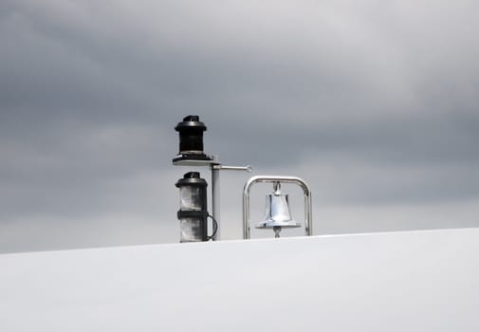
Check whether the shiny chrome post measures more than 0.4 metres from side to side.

no

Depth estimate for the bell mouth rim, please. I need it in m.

4.80 metres

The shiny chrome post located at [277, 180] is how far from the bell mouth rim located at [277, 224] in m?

0.19 metres

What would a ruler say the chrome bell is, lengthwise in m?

0.24 metres

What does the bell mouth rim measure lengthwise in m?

0.20 metres

